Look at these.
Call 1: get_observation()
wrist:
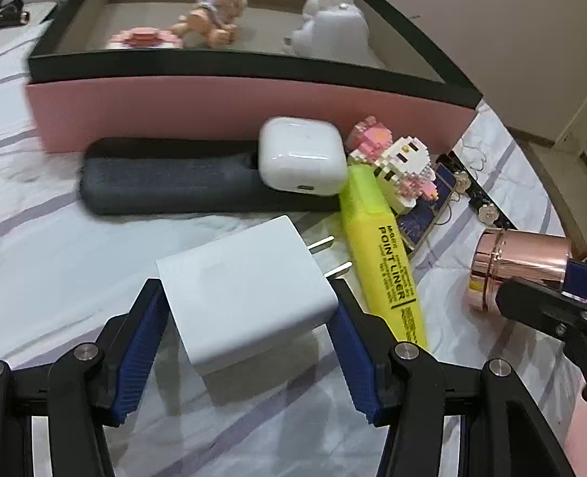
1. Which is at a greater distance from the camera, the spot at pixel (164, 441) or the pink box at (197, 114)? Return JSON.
{"answer": "pink box at (197, 114)"}
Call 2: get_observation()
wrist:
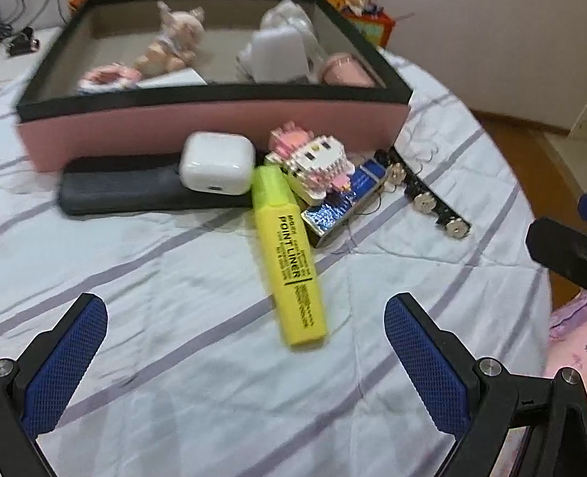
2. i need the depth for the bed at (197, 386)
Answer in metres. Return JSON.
{"answer_m": 0.144}
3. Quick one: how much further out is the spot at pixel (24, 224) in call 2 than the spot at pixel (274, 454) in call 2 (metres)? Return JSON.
{"answer_m": 0.029}
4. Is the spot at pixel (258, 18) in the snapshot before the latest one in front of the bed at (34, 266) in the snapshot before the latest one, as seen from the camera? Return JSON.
{"answer": false}
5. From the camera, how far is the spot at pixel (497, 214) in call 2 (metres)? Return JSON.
{"answer_m": 0.250}
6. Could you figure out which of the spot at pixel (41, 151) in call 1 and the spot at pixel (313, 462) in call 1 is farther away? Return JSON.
{"answer": "spot at pixel (41, 151) in call 1"}
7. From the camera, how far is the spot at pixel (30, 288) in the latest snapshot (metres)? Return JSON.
{"answer_m": 0.144}
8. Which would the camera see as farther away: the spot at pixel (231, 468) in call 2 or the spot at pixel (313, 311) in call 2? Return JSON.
{"answer": "spot at pixel (313, 311) in call 2"}
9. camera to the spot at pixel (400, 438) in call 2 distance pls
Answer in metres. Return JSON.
{"answer_m": 0.146}
